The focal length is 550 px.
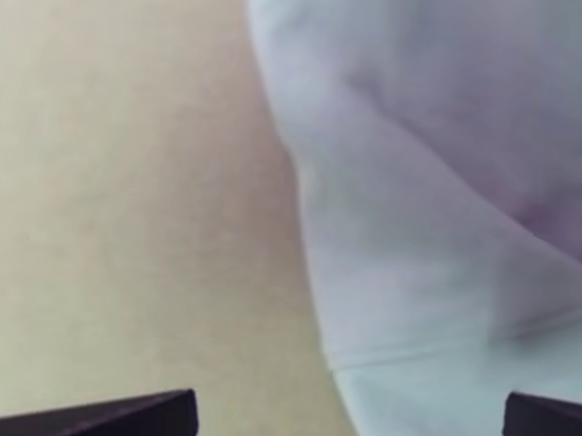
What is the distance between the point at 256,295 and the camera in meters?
0.17

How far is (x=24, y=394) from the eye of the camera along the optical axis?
15.6cm

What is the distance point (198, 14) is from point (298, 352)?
0.14 m

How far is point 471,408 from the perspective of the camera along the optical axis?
0.15m

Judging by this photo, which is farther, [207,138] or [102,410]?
[207,138]

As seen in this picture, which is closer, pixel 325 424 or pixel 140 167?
pixel 325 424

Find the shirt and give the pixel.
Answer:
(480, 196)

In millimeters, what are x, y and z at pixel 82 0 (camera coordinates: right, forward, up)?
(-90, 206, 93)

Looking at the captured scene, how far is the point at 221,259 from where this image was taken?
6.79 inches

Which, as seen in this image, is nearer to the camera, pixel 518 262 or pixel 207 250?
pixel 518 262

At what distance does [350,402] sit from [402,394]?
0.053ft

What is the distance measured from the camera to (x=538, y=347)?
14.9 centimetres

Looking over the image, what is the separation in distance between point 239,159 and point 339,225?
1.67 inches

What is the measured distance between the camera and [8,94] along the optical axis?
7.52 inches

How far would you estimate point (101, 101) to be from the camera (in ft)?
0.62

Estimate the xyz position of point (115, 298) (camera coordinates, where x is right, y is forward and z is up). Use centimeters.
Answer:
(-5.7, 16.7, -2.5)

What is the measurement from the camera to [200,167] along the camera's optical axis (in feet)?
0.60

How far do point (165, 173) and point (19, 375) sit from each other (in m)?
0.08
